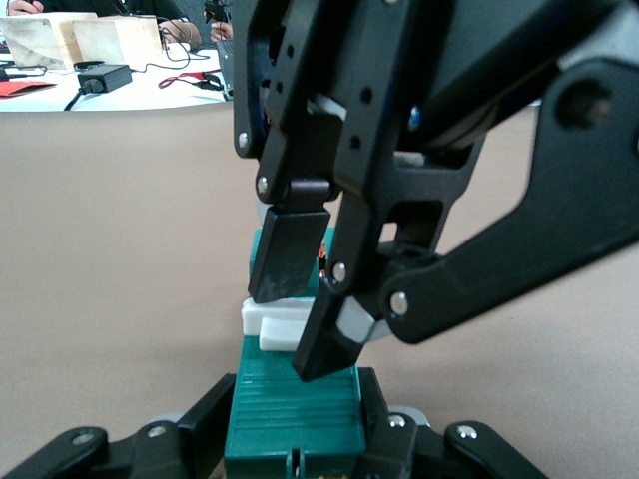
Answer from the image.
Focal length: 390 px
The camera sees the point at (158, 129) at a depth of 46 cm.
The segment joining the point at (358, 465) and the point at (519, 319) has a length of 14 cm.
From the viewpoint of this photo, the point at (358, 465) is 9 cm away.
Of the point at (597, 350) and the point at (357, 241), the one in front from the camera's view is the point at (357, 241).
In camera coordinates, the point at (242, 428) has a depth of 11 cm.
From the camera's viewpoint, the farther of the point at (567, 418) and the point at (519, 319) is the point at (519, 319).
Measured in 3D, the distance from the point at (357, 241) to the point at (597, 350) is 15 cm.
